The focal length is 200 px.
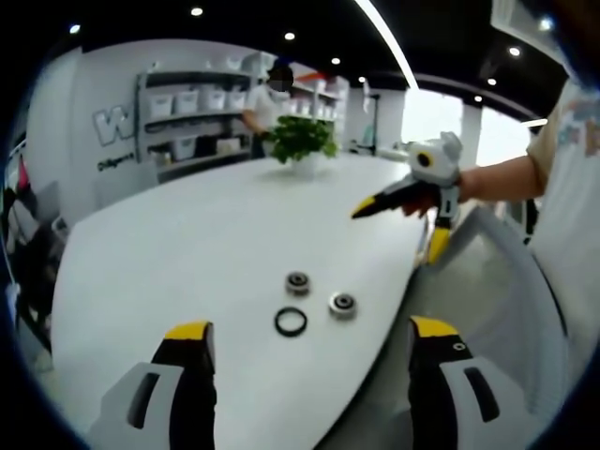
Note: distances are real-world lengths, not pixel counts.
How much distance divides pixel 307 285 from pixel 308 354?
114mm

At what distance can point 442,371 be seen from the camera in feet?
0.164

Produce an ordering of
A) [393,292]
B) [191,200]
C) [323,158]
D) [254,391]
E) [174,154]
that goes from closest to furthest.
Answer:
[254,391] → [393,292] → [191,200] → [323,158] → [174,154]

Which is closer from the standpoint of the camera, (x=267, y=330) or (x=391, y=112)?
(x=267, y=330)

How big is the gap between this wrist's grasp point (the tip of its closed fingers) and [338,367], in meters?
0.145

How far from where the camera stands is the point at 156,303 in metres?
0.251

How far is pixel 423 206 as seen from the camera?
0.299m

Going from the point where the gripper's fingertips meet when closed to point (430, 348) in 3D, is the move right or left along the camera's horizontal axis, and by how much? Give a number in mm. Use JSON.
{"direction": "right", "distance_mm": 55}

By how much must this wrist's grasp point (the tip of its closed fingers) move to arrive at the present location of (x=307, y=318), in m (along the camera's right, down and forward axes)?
(-0.003, 0.069, 0.154)

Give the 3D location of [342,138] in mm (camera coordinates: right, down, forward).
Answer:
(858, -2231, 4423)

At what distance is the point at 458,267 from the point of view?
0.262m

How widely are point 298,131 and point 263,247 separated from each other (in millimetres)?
640

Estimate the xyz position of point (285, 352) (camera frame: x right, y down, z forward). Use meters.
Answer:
(-0.028, 0.156, 0.219)

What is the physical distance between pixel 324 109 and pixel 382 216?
3704 mm

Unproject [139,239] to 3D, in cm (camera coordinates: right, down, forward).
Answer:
(-46.8, 2.6, 40.7)

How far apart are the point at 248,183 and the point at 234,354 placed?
758 millimetres

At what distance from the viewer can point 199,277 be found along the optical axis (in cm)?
32.3

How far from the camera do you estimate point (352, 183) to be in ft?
2.949

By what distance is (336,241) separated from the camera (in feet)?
1.487

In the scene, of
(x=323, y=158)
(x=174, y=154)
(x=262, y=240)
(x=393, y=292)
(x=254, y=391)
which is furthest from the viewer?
(x=174, y=154)

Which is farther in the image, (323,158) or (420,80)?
(420,80)

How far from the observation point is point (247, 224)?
0.506 meters

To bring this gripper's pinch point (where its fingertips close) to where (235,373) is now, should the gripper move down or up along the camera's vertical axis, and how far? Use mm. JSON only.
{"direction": "down", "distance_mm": 115}

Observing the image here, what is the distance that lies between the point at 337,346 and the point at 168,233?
491 mm

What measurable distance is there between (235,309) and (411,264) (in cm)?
35.1

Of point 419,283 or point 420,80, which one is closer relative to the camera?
point 419,283

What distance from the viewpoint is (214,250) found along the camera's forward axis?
1.306 ft
